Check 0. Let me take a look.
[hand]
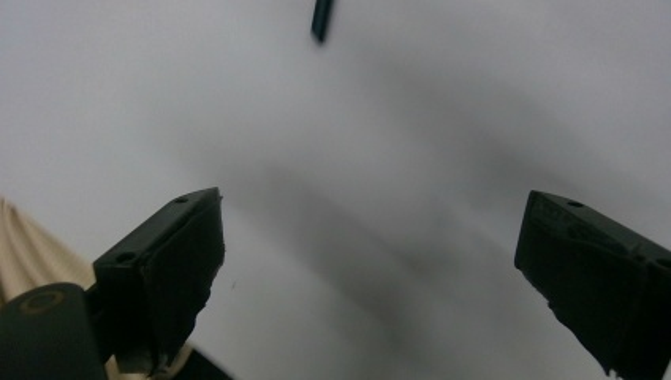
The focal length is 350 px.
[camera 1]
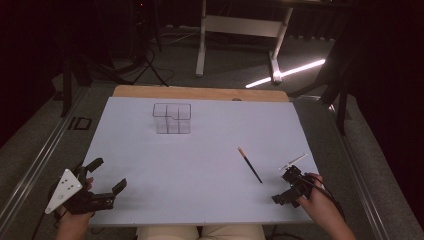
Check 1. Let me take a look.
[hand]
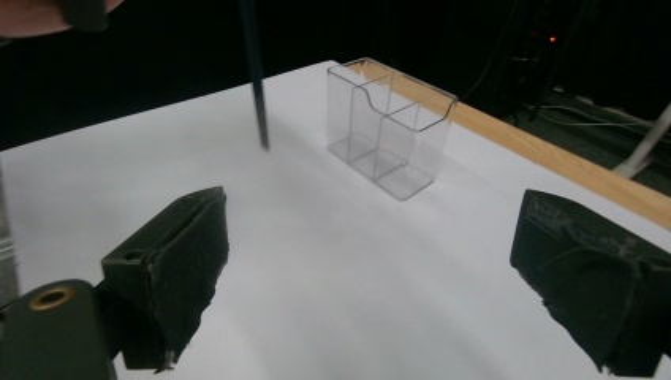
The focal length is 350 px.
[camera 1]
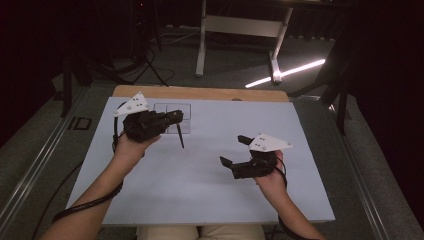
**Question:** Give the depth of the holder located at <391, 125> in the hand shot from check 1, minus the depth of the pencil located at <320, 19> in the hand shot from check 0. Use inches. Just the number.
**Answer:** 7.9

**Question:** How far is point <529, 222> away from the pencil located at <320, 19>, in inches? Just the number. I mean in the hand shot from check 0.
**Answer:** 3.7

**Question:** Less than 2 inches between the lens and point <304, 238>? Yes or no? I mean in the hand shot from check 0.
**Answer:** no

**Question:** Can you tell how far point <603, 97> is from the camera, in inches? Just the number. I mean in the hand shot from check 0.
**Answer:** 4.7

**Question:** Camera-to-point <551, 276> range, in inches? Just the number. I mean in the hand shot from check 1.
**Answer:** 3.0

